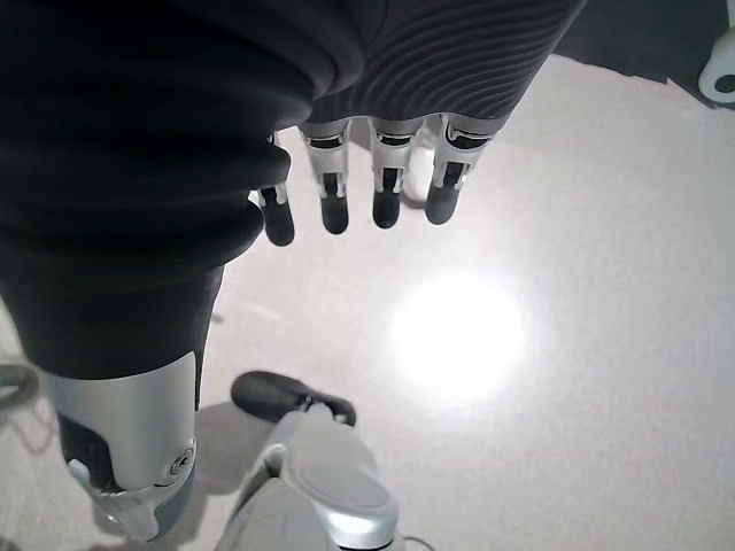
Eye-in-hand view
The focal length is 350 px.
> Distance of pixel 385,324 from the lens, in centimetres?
around 54.4 centimeters
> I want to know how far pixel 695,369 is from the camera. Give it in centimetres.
around 56.5 centimeters
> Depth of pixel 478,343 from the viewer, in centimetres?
around 55.0 centimeters
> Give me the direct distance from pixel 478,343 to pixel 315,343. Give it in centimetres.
around 25.2 centimeters
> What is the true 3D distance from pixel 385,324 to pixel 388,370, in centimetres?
around 6.9 centimeters
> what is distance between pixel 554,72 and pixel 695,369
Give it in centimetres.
around 54.6 centimeters
